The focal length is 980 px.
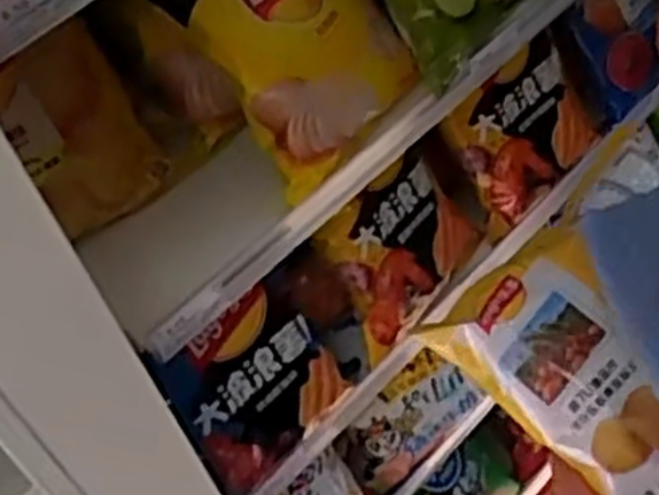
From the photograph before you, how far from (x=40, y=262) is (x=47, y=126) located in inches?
7.02

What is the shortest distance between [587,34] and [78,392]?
56.3 centimetres

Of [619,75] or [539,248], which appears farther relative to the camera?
[619,75]

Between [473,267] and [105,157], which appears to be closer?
[105,157]

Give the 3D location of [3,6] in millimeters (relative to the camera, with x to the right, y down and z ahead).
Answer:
(-144, -107, 435)

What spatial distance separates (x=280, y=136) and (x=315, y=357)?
7.67 inches

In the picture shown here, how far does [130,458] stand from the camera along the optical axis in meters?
0.565

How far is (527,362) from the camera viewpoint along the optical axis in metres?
0.476

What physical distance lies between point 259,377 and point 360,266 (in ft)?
0.371

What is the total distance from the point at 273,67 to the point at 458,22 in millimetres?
134

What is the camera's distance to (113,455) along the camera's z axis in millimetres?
554

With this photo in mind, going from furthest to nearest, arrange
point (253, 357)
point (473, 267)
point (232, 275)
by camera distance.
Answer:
1. point (473, 267)
2. point (253, 357)
3. point (232, 275)

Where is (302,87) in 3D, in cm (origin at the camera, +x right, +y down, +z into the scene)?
(-1.7, -9.8, 59.9)

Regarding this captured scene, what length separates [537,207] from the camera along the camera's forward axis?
0.845 meters

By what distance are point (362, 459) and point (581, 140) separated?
1.176 ft

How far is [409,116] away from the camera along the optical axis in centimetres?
66.7

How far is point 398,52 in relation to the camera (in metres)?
0.651

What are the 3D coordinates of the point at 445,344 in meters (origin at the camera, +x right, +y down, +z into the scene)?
(0.059, 0.049, 0.503)

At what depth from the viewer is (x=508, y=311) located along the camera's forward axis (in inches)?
18.94

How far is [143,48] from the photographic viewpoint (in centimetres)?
66.8

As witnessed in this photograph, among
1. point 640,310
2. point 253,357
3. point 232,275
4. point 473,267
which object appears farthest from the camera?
point 473,267

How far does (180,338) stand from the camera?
1.971ft

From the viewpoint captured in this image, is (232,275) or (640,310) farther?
(232,275)
